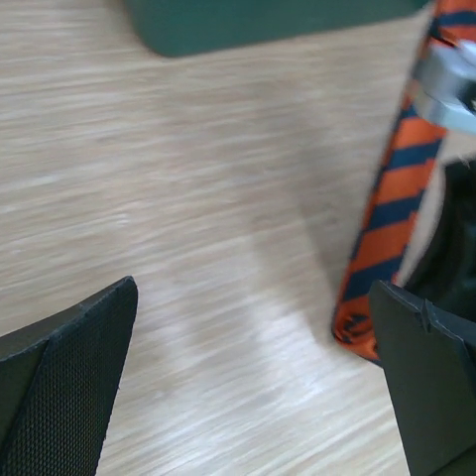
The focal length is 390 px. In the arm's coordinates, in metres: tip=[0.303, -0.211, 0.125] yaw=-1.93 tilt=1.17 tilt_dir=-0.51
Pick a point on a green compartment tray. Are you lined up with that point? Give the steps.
Green compartment tray: pixel (175, 27)
Going straight down, the gripper lands at: (202, 311)
Gap right in the picture ≈ -0.031 m
Gap up in the picture ≈ 0.172 m
Picture right, in the arm's axes = (cos(yaw), sin(yaw)) = (cos(-1.93), sin(-1.93)) = (-0.352, -0.936)
Picture up, in the arm's axes = (-sin(yaw), cos(yaw)) = (0.936, -0.352)
Move = gap right · picture right + gap up · picture up = -0.031 · (-0.352, -0.936) + 0.172 · (0.936, -0.352) = (0.172, -0.032) m
New position = tip + move = (0.303, -0.211) + (0.172, -0.032) = (0.475, -0.243) m
Length of the move = √(0.172² + (-0.032)²) = 0.175 m
Lined up (within 0.02 m)? 0.175 ≥ 0.02, so no
